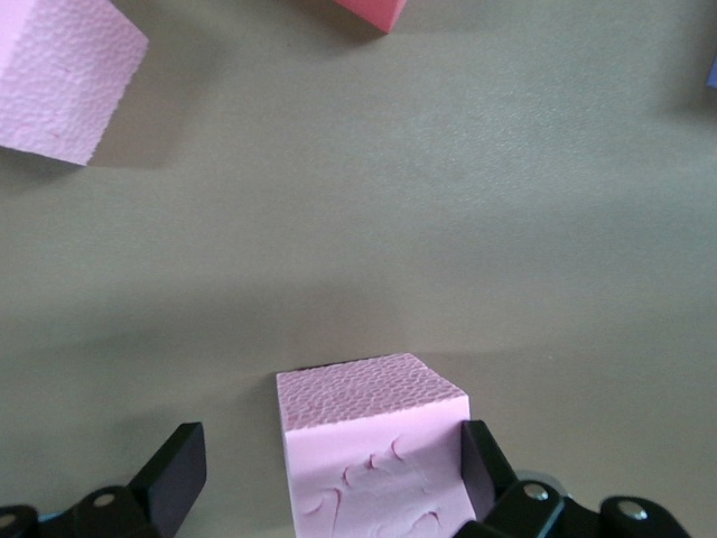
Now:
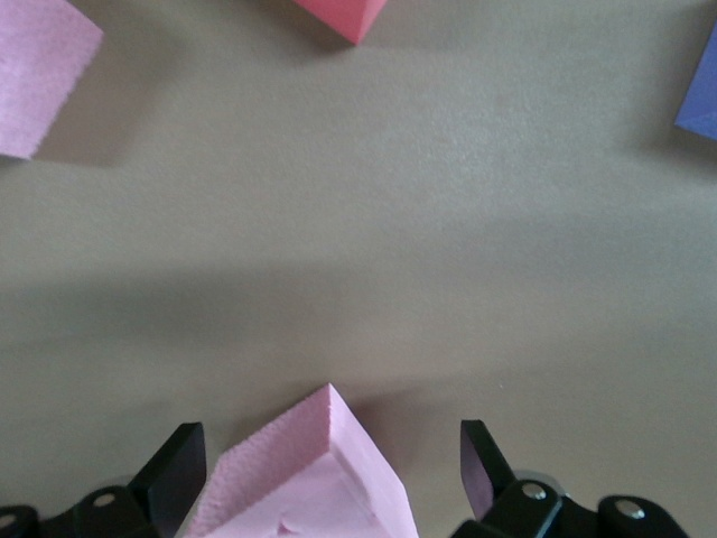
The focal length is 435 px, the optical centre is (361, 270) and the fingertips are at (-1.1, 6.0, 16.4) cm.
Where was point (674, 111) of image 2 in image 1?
[706, 71]
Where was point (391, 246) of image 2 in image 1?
[434, 225]
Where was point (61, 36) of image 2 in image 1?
[114, 45]
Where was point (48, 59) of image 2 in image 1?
[104, 68]
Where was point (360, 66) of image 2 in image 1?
[392, 53]
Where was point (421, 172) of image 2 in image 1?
[458, 151]
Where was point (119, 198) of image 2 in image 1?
[170, 197]
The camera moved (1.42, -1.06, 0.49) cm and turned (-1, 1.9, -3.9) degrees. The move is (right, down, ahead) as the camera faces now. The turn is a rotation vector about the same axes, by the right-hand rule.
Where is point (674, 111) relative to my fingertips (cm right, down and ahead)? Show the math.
Same point in image 1: (706, 71)
Lens distortion: small
With the camera's turn undone = (706, 71) rotated by (1, -1.9, 3.9) degrees = (698, 90)
Shift in x = 698 - 674 = 24 px
Pixels from centre = 698 - 361 = 337 px
Depth = (focal length × move right - pixels from centre × move ahead) / shift = (435 × 1.42 - 337 × 0.49) / 24 = (617.7 - 165.13) / 24 = 452.57 / 24 = 18.9 cm
Right of the camera ≈ 13.8 cm
Down from the camera ≈ -7.0 cm
From the fingertips = (right, down, depth) - fingertips = (13.8, -7.0, 18.9) - (-1.1, 6.0, 16.4) = (14.9, -13.0, 2.5) cm
Would closing now pinch that exact spot? no
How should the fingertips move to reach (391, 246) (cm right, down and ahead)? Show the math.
Same point in image 1: (434, 225)
Lens distortion: small
With the camera's turn undone = (434, 225) rotated by (1, -1.9, 3.9) degrees = (423, 222)
Shift in x = 423 - 391 = 32 px
Pixels from centre = 423 - 361 = 62 px
Depth = (focal length × move right - pixels from centre × move ahead) / shift = (435 × 1.42 - 62 × 0.49) / 32 = (617.7 - 30.38) / 32 = 587.32 / 32 = 18.4 cm
Right of the camera = (x - centre x) × depth / focal length = (391 - 361) × 18.4 / 435 = 1.3 cm
Down from the camera = (y - centre y) × depth / focal length = (246 - 270) × 18.4 / 435 = -1.0 cm
From the fingertips = (right, down, depth) - fingertips = (1.3, -1.0, 18.4) - (-1.1, 6.0, 16.4) = (2.4, -7.0, 2.0) cm
Would closing now pinch that exact spot? no
